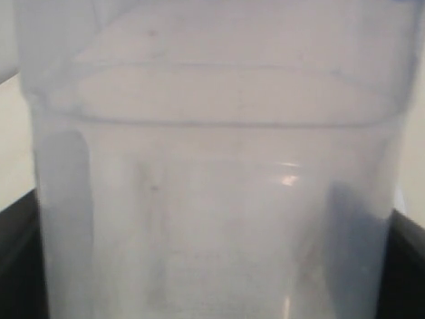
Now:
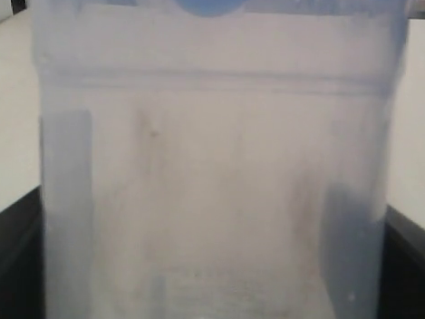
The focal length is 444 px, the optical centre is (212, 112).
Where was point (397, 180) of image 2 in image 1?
[423, 101]
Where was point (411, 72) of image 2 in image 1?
out of view
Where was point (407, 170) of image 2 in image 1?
out of view
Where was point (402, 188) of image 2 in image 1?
out of view
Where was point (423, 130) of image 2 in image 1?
out of view
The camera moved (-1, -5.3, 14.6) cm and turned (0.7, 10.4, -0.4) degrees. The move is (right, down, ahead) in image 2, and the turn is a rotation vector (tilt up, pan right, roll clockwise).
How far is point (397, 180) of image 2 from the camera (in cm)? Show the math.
Match in image 1: (423, 101)
Lens distortion: small
Without the rotation = (423, 101) rotated by (-0.7, -10.4, 0.4) degrees = (331, 108)
Parallax in y = 108 − 180 = -72 px
Pixels from centre = 108 − 112 = -4 px
Depth = (focal length × move down − pixels from centre × move ahead) ÷ parallax = (444 × (-5.3) − (-4) × 14.6) ÷ (-72) = (-2353.2 − (-58.4)) ÷ (-72) = -2294.8 ÷ (-72) = 31.9 cm
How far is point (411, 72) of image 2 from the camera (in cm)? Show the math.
Match in image 1: out of view, so can't triangulate
Estimated depth ≈ 50.5 cm
